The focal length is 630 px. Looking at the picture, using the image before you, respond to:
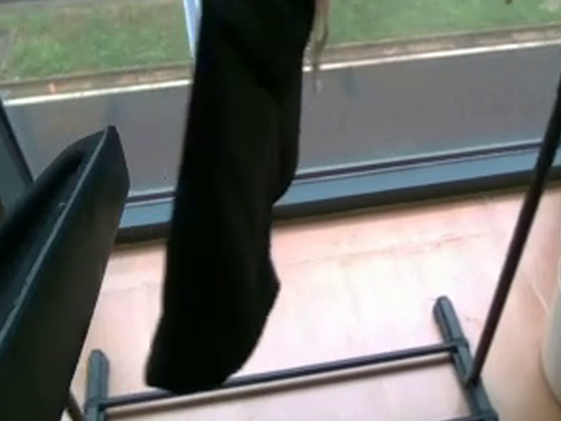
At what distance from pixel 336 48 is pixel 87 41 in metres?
0.585

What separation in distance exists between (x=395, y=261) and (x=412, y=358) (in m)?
0.267

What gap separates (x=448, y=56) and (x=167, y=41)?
68.5 cm

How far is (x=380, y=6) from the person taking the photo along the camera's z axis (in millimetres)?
1424

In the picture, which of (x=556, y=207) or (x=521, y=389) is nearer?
(x=521, y=389)

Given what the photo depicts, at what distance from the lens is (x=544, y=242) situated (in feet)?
5.039

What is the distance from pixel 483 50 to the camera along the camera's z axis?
4.958 ft

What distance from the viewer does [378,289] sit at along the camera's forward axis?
4.791 ft

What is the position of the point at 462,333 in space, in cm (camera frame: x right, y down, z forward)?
(38.9, 26.4, 133.5)

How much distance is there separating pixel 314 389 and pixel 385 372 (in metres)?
0.153

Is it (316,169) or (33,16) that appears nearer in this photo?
(33,16)

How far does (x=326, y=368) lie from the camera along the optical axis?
51.56 inches

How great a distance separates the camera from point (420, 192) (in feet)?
5.447

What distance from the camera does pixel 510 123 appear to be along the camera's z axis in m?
1.674

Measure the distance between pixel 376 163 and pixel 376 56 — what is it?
0.319 m

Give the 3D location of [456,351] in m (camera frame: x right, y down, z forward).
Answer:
(0.370, 0.296, 1.315)

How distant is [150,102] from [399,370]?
0.876 m

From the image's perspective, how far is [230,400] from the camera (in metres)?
1.287

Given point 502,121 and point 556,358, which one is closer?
point 556,358

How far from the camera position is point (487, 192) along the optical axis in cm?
166.2

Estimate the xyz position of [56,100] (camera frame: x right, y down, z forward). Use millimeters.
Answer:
(-548, -271, 1539)
